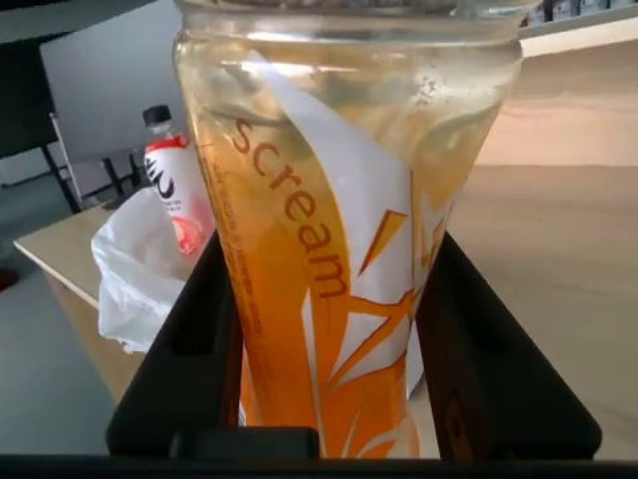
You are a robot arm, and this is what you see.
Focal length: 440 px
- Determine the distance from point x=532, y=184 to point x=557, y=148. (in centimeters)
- Best guess: 7.0 centimeters.
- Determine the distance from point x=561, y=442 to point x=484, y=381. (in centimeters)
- Best guess: 1.4 centimeters.
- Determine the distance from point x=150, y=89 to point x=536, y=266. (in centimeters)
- Best guess: 80.8 centimeters.
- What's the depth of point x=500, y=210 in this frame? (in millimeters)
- Depth: 525 millimeters.
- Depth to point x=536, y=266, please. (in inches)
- I'd say 16.1 inches.
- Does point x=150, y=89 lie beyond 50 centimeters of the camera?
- Yes.
